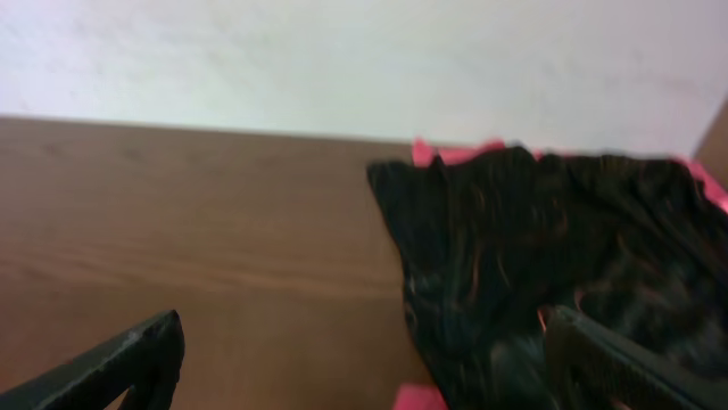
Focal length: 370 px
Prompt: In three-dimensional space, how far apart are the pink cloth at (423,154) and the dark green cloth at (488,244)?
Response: 197 mm

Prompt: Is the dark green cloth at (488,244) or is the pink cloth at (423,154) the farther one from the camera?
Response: the pink cloth

